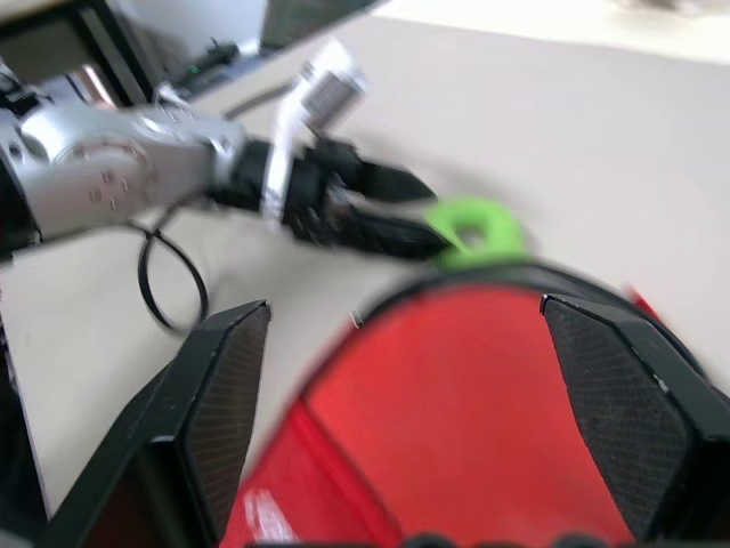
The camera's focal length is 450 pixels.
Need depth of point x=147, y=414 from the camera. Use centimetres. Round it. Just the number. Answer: 6
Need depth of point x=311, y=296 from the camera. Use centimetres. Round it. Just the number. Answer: 31
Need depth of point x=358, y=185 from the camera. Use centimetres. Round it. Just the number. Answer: 31
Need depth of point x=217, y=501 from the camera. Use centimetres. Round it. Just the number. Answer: 7
